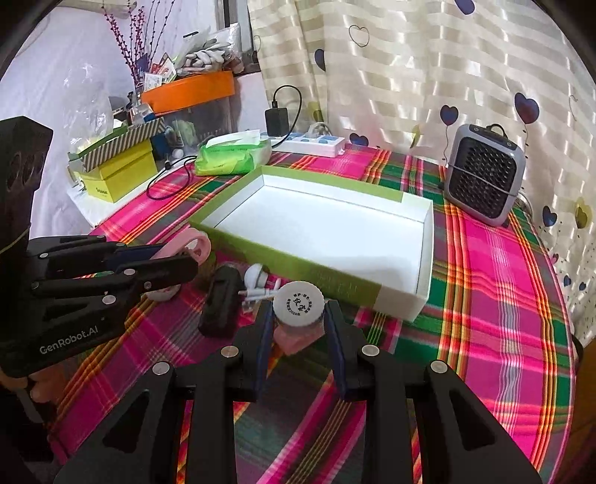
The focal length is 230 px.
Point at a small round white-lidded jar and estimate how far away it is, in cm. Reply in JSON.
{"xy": [298, 303], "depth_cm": 11.7}
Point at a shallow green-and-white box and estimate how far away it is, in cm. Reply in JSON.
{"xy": [361, 241], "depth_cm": 24.3}
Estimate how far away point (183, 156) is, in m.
0.536
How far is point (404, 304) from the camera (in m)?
0.158
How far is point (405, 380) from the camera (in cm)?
6.4
